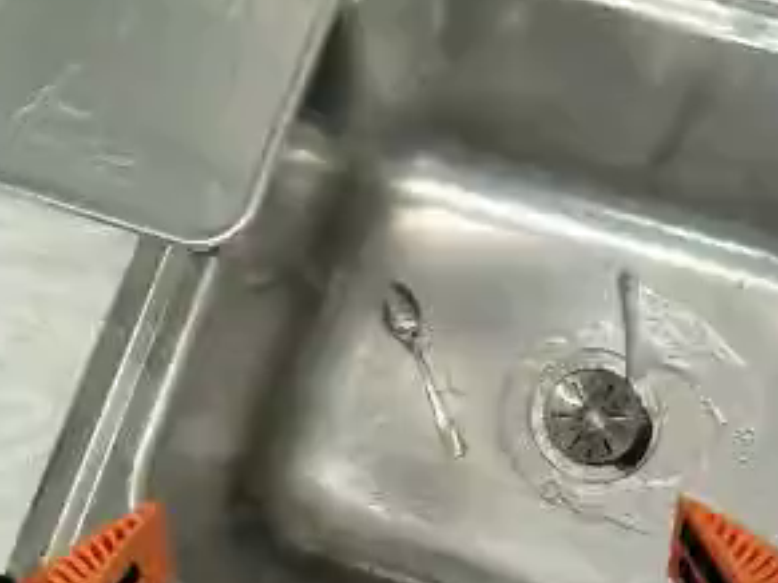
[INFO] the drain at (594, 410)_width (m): 0.092
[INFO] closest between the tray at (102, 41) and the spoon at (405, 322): tray
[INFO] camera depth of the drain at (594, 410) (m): 0.556
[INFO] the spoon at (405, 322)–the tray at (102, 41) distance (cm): 29.6
